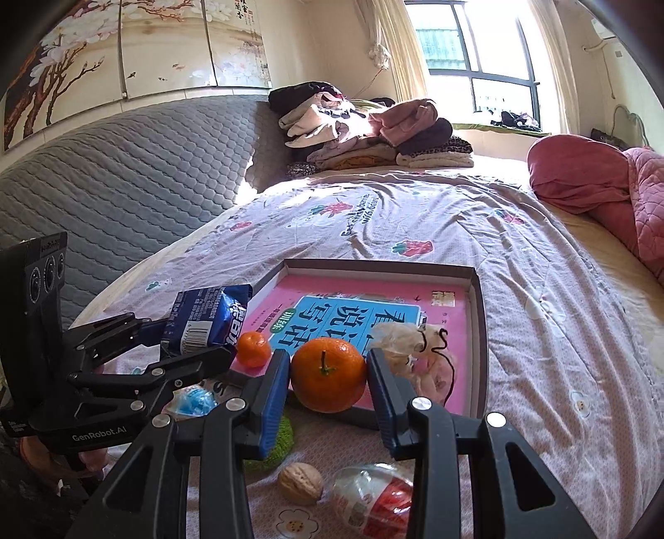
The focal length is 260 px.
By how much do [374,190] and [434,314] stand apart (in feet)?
1.838

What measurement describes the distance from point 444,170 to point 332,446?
109.2 centimetres

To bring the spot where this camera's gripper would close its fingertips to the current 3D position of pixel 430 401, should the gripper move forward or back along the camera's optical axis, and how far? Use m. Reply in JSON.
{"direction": "back", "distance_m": 0.051}

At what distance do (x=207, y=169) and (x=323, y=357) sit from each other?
41.62 inches

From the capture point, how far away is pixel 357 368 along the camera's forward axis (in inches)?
4.44

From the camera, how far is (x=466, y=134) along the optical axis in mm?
2005

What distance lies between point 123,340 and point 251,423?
15.2 centimetres

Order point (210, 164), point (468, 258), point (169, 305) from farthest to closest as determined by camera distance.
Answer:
1. point (210, 164)
2. point (169, 305)
3. point (468, 258)

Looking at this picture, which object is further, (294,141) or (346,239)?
(294,141)

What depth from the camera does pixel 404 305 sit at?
312 mm

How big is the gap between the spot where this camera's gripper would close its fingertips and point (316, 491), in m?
0.105

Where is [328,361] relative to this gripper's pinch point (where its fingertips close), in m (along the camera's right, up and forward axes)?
(-0.002, 0.005, -0.018)

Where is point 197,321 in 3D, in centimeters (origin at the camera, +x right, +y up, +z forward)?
(-8.6, -2.1, 15.0)

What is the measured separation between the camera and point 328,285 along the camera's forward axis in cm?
38.1

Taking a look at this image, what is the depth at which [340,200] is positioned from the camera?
2.296 ft

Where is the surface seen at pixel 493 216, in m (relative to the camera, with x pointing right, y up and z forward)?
(0.360, 0.163, 0.460)

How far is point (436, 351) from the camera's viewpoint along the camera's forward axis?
194mm

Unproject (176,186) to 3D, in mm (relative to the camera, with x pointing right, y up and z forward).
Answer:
(-565, 384, 763)

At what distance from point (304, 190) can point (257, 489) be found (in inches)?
34.57

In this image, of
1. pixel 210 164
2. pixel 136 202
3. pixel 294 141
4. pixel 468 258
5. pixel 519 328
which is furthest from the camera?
pixel 294 141

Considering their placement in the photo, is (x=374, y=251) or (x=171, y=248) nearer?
(x=374, y=251)

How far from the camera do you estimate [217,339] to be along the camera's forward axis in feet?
0.473

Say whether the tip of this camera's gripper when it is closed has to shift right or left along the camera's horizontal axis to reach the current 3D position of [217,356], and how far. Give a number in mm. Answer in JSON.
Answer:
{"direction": "left", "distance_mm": 69}

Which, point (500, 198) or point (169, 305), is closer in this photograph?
point (169, 305)

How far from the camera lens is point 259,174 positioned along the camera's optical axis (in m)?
1.145

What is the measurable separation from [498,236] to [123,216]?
3.314ft

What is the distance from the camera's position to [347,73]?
1.960m
